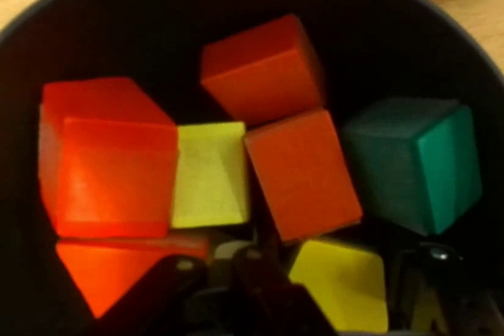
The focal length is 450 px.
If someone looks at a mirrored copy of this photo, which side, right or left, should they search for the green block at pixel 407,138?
Left.
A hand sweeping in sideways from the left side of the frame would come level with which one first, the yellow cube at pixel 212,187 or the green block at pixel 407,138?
The yellow cube.
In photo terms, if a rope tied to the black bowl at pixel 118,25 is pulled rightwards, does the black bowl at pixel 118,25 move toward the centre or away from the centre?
Toward the centre.
